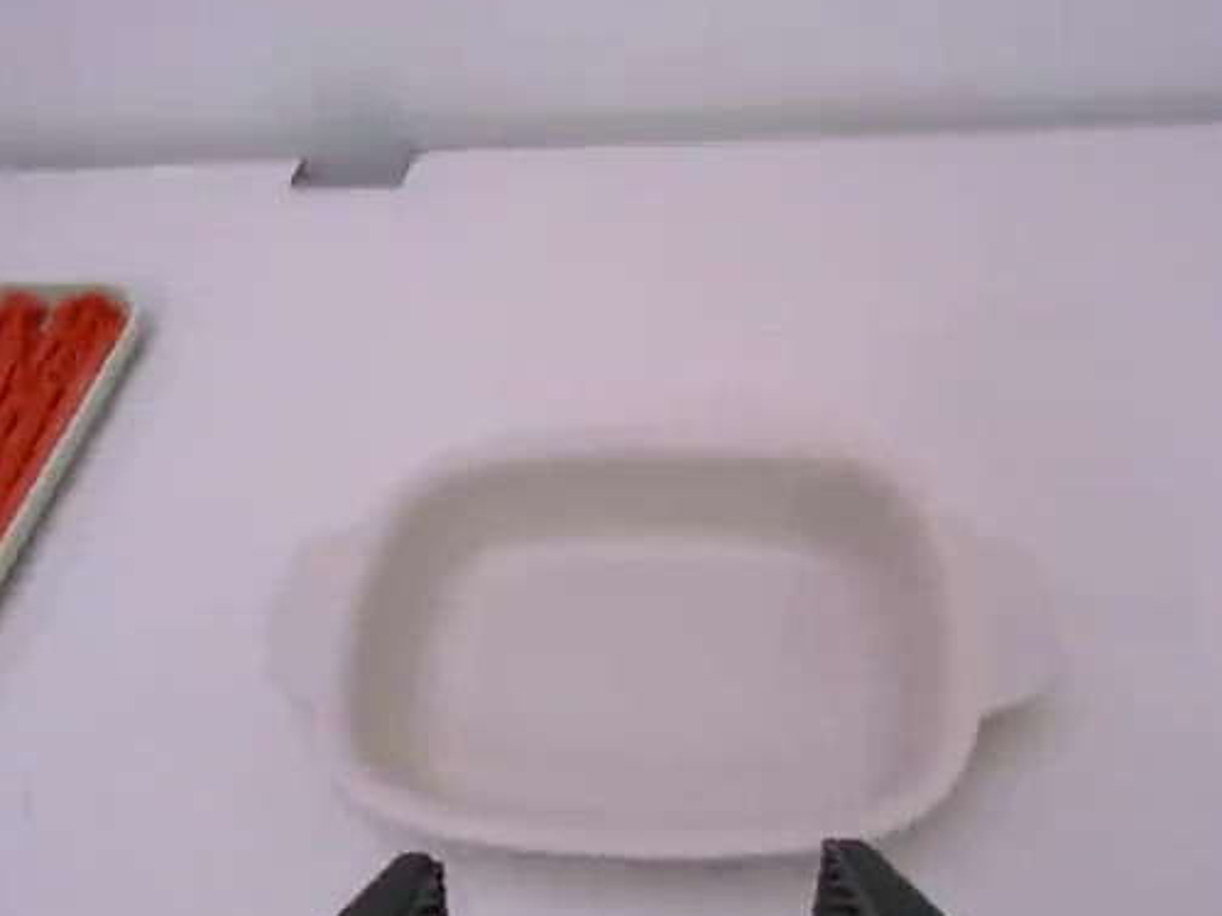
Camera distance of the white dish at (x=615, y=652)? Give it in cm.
33.3 cm
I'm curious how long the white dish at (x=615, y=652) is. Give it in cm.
21.6 cm
